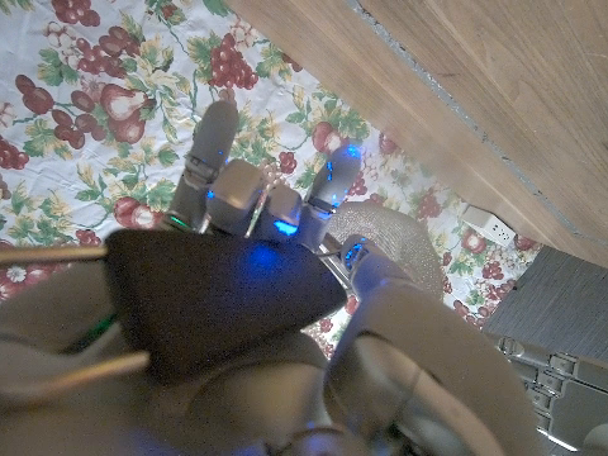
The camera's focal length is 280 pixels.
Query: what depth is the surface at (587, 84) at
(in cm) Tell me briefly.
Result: The surface at (587, 84) has a depth from the camera of 25.8 cm.
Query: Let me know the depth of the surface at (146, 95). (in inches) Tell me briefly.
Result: Looking through the camera, the surface at (146, 95) is about 18.7 in away.
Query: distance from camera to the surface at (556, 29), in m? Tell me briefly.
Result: From where the picture was taken, the surface at (556, 29) is about 0.226 m away.
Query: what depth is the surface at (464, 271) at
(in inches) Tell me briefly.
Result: Along the camera's viewing axis, the surface at (464, 271) is 36.8 in out.
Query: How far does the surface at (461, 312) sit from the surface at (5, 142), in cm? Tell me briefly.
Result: The real-world distance between the surface at (5, 142) and the surface at (461, 312) is approximately 119.0 cm.
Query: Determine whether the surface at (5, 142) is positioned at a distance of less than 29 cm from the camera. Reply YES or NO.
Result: NO
